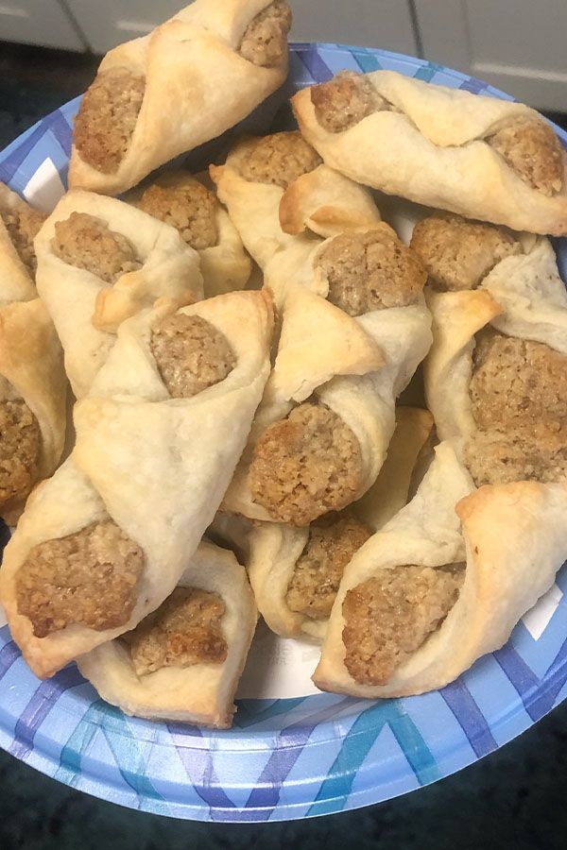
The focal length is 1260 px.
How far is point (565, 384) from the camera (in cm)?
32.6
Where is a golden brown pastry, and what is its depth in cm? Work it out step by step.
Position in the image: (335, 378)
Opposite edges: (281, 519), (391, 230)
Apparent span = √((391 − 281)² + (519 − 230)²) = 309 px
Actual span ≈ 7.9 cm
Distance = focal length × actual span ÷ apparent span = 1260 × 7.9 ÷ 309 = 32.2 cm
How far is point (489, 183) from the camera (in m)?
0.330
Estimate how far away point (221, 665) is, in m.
0.321
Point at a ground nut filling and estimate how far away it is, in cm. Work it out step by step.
Position in the image: (80, 580)
Opposite edges: (18, 607), (143, 552)
Apparent span = √((143 − 18)² + (607 − 552)²) = 137 px
Actual span ≈ 3.3 cm
Distance = focal length × actual span ÷ apparent span = 1260 × 3.3 ÷ 137 = 30.4 cm
